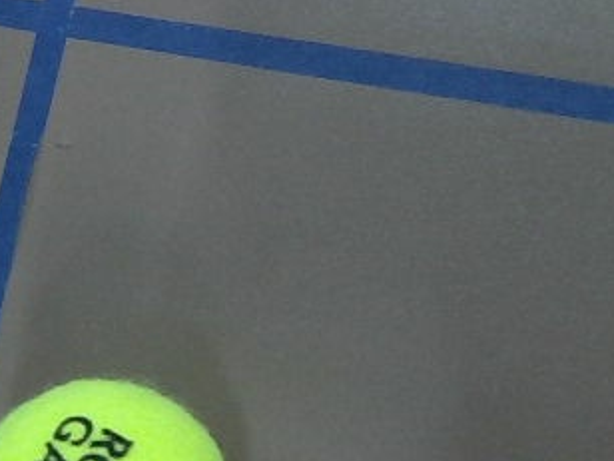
depth of pixel (x=16, y=146)
271 mm
Give me the range from the camera to pixel (x=555, y=108).
263 mm
depth from camera for pixel (x=477, y=202)
262 mm
At what distance from the camera does pixel (x=565, y=346) appear?
258 mm
